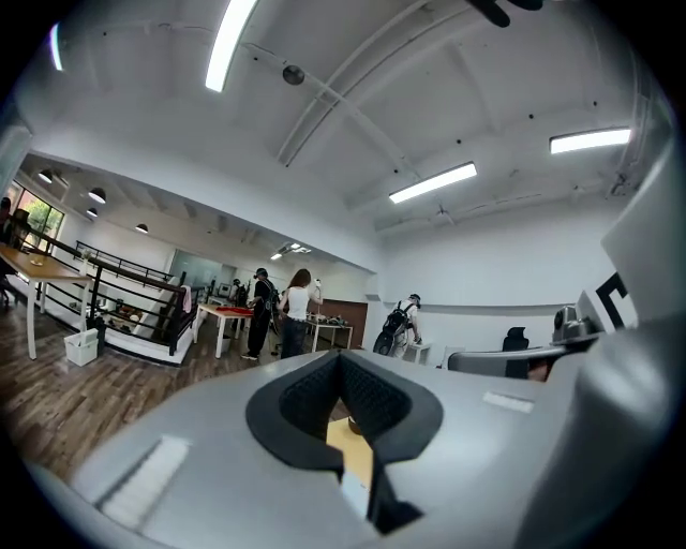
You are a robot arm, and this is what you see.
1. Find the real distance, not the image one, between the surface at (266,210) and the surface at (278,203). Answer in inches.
10.1 in
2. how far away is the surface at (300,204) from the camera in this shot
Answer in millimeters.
2725 mm
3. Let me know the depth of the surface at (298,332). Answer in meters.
2.013 m
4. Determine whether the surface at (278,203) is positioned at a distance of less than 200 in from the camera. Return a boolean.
True
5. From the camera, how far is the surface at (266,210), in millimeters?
2323 mm
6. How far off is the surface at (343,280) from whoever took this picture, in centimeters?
512.4 cm
